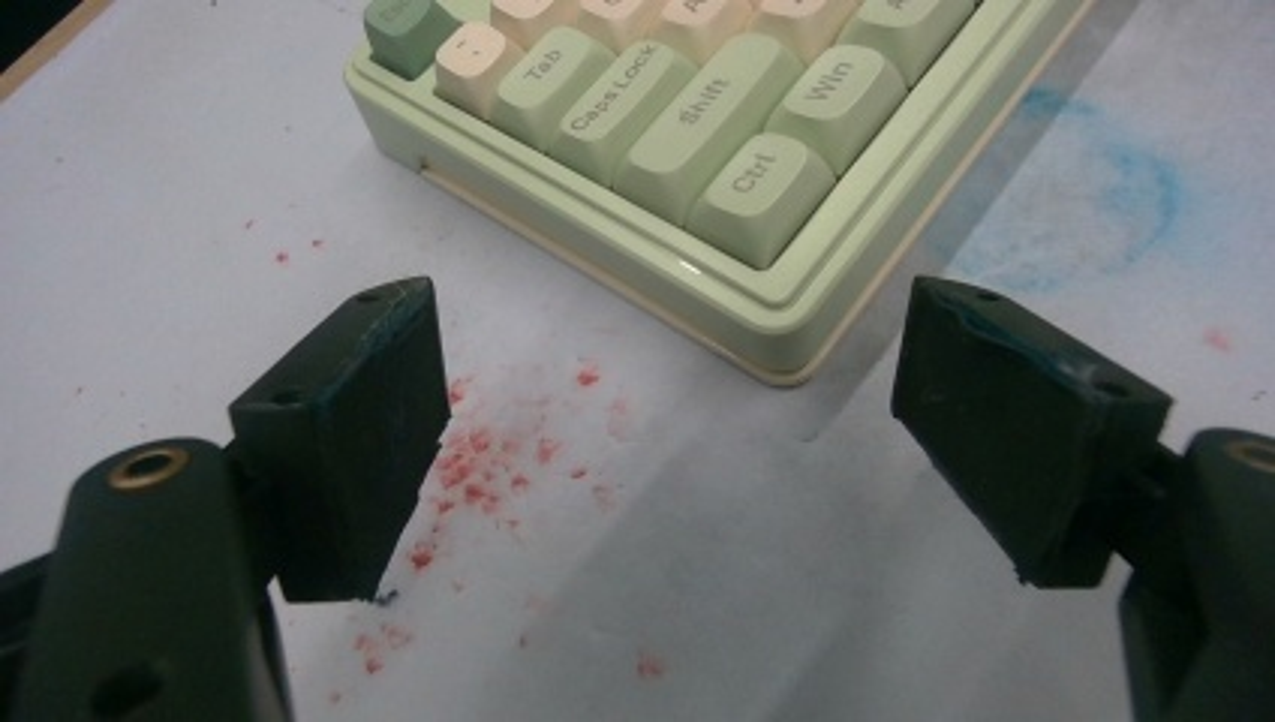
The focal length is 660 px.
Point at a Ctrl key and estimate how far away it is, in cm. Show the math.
Pixel: (771, 185)
Opposite edges: (722, 248), (801, 146)
Span in the image = sqrt((801 - 722)**2 + (248 - 146)**2) = 129 px
True span ~ 2.2 cm
Depth = focal length * true span / span in the image = 660 * 2.2 / 129 = 11.3 cm
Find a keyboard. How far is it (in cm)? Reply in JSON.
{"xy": [723, 145], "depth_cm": 12.1}
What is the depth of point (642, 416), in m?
0.13
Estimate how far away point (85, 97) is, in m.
0.27
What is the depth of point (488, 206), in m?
0.17
